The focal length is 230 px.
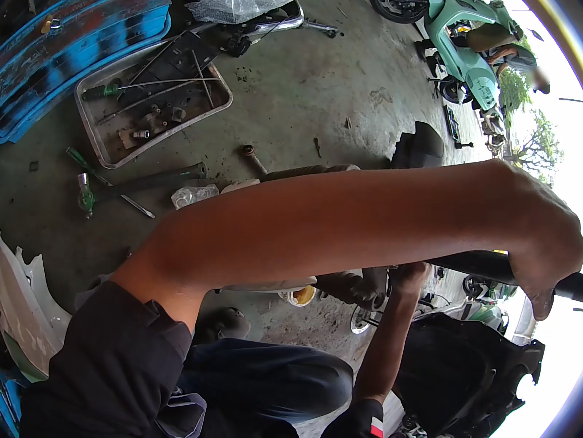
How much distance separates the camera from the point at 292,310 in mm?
782

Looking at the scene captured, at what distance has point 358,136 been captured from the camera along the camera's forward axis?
93.1cm

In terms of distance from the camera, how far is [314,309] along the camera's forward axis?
2.770 ft

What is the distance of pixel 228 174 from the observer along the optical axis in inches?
23.78

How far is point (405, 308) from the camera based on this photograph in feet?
1.060

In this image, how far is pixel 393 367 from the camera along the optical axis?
12.87 inches

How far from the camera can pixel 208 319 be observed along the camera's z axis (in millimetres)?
573

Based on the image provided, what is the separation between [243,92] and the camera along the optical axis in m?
0.605

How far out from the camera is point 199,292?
0.493 ft
